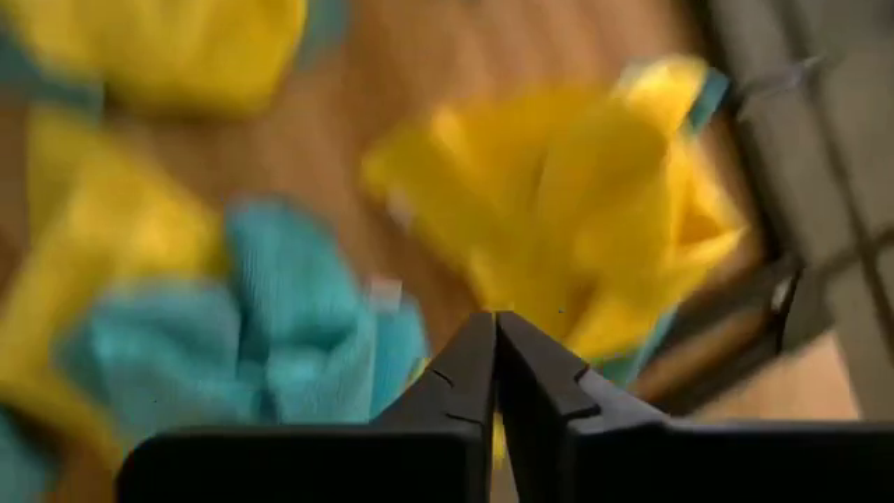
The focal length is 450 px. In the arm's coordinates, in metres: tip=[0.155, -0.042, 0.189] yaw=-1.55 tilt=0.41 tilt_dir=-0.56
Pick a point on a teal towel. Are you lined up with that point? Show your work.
Teal towel: pixel (281, 322)
Going straight down, the gripper lands at: (404, 273)
Offset right in the picture ≈ -0.070 m
Offset up in the picture ≈ -0.021 m
Picture right, in the arm's axes = (cos(yaw), sin(yaw)) = (cos(-1.55), sin(-1.55)) = (0.021, -1.000)
Picture up, in the arm's axes = (-sin(yaw), cos(yaw)) = (1.000, 0.021)
Move = offset right × picture right + offset up × picture up = -0.070 × (0.021, -1.000) + (-0.021) × (1.000, 0.021) = (-0.022, 0.070) m
Goal = tip + move = (0.155, -0.042) + (-0.022, 0.070) = (0.133, 0.028) m
Distance to move = √((-0.022)² + 0.070²) = 0.073 m
Lined up (within 0.02 m)? 0.073 ≥ 0.02, so no
